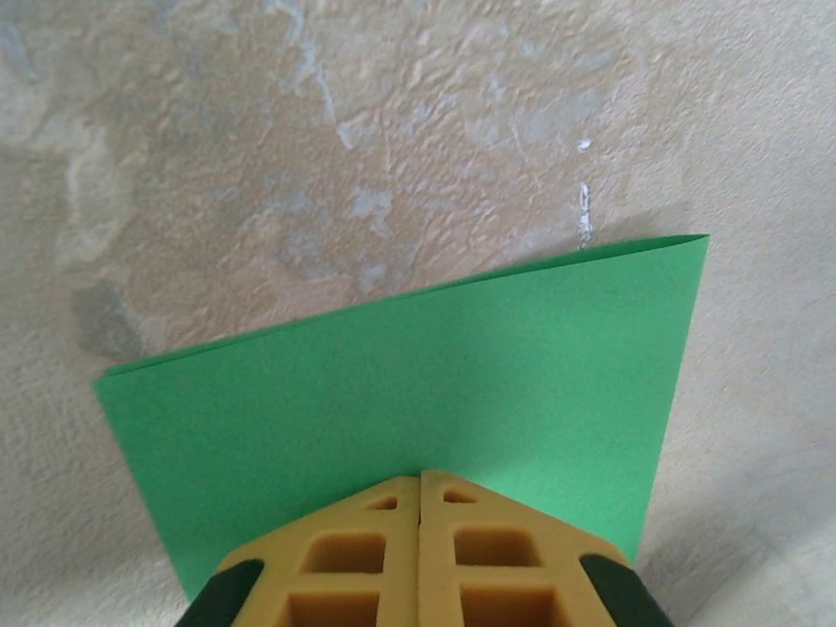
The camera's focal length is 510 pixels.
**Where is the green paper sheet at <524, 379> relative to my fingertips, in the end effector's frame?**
Right 0.8 inches / up 0.8 inches / forward 0.3 inches

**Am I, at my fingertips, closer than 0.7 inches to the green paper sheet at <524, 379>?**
No

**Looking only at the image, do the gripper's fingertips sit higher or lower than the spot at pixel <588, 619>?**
Higher

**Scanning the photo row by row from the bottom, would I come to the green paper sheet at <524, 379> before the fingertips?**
No

